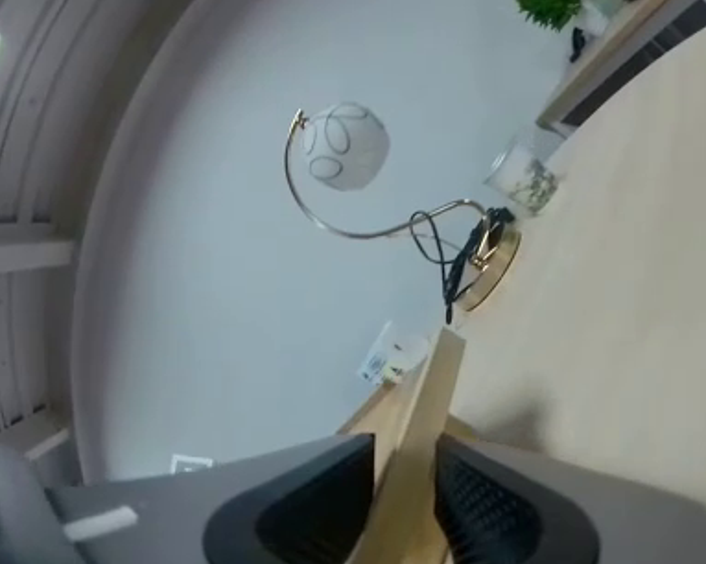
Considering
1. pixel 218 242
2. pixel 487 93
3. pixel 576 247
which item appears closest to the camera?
pixel 576 247

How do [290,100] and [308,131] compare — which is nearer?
[308,131]

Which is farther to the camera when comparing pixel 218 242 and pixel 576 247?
pixel 218 242

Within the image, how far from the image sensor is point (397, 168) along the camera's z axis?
1047mm

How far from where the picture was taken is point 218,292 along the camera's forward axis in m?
1.254

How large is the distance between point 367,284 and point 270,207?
51.8 centimetres

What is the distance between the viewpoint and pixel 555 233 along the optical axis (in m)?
0.247

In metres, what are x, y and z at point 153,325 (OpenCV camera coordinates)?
(-1.080, 0.211, 1.373)

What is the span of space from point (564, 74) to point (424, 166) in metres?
0.734

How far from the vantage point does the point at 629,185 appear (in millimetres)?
150

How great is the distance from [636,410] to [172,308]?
162.8cm

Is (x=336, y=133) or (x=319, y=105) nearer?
(x=336, y=133)

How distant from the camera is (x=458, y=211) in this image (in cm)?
102.1

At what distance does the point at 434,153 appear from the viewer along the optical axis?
3.320ft

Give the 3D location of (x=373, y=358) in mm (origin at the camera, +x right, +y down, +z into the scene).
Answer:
(36, 145, 515)

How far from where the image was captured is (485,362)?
25.0cm

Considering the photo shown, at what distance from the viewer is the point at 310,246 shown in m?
1.125

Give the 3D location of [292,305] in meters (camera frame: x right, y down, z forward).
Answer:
(-0.258, 0.095, 1.177)

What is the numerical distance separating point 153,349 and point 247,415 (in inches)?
25.59

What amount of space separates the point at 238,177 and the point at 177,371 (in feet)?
3.402

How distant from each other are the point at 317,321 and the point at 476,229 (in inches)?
34.20

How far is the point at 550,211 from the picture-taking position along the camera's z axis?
293mm

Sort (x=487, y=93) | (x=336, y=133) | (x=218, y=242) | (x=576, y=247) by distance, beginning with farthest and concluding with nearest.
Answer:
(x=218, y=242) → (x=487, y=93) → (x=336, y=133) → (x=576, y=247)
